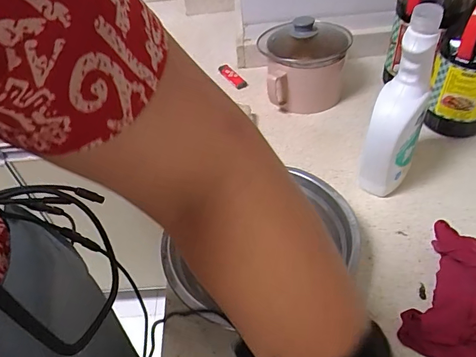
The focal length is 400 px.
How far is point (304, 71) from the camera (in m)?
0.690
